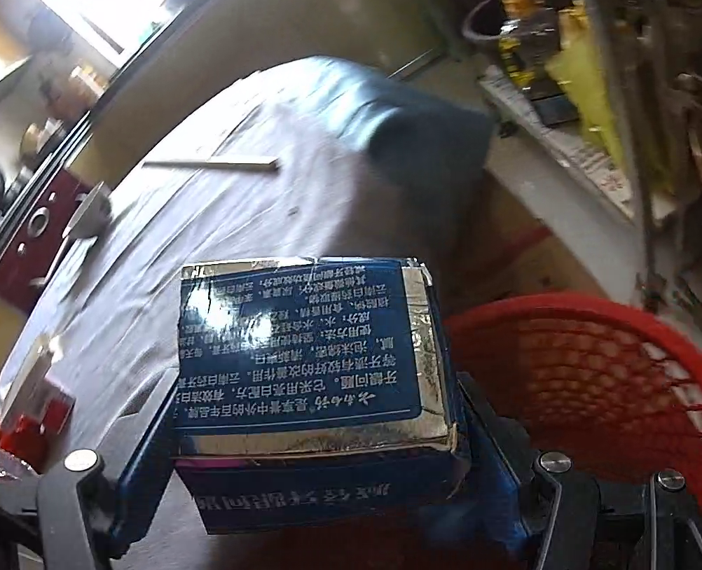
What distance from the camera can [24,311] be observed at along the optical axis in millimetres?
861

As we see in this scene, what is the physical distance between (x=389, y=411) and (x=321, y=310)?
0.093 feet

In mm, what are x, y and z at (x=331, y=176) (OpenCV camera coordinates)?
(-12, -68, 266)

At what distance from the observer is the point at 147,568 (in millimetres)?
192

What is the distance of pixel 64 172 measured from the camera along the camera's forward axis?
1175mm

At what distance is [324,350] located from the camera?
9.5 centimetres

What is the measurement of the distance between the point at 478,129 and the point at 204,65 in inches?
52.30

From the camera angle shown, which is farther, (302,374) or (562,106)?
(562,106)

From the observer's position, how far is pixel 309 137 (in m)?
0.311

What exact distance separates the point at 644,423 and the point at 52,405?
497mm

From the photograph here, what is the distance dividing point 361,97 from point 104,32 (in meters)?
2.194

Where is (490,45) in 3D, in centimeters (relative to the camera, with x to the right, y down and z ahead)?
(28.3, -45.9, 71.5)

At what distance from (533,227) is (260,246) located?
0.267m

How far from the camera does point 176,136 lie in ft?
2.322

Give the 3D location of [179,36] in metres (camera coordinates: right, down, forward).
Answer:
(-0.616, -0.914, 1.299)

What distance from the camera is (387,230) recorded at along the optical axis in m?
0.238

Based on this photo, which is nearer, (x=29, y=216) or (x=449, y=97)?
(x=29, y=216)

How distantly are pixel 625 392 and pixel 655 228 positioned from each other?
1.464ft

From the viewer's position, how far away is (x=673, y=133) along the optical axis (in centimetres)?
36.8

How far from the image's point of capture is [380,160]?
0.900ft

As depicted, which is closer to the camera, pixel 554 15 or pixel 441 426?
pixel 441 426

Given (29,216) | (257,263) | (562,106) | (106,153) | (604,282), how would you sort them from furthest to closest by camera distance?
(106,153) > (29,216) > (604,282) > (562,106) > (257,263)

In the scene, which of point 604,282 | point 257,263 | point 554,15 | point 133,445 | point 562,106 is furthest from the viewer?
point 604,282
